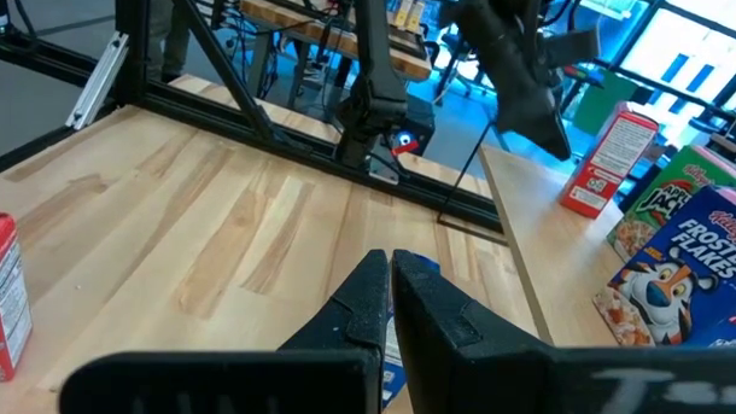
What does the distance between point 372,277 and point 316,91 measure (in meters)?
2.670

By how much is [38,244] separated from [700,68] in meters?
5.089

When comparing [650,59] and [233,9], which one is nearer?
[233,9]

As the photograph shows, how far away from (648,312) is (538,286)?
0.073 metres

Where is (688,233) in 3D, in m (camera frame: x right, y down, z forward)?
(0.216, 0.018, 0.266)

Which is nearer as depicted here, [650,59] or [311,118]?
[311,118]

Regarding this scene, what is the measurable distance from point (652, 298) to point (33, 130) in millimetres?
700

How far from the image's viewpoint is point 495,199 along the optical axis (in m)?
0.439

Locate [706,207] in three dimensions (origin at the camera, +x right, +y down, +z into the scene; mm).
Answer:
(223, 0, 260)

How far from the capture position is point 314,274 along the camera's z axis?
17.71 inches

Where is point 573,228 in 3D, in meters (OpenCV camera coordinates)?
(0.224, 0.023, 0.430)

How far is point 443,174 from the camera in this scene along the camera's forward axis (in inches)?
30.17

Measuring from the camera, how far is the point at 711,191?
0.259 m

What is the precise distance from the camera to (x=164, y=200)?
1.508 ft

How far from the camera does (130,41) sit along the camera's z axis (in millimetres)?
553

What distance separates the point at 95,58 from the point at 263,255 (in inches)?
19.16

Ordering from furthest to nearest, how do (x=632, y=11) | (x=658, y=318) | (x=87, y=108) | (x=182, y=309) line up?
(x=632, y=11), (x=87, y=108), (x=182, y=309), (x=658, y=318)

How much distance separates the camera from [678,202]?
364 millimetres

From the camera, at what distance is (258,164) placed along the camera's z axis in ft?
1.940

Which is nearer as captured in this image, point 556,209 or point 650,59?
point 556,209

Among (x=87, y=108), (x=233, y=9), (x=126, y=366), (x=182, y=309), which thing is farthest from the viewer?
(x=233, y=9)

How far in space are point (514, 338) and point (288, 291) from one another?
37.8cm

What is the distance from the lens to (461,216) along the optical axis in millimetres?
662
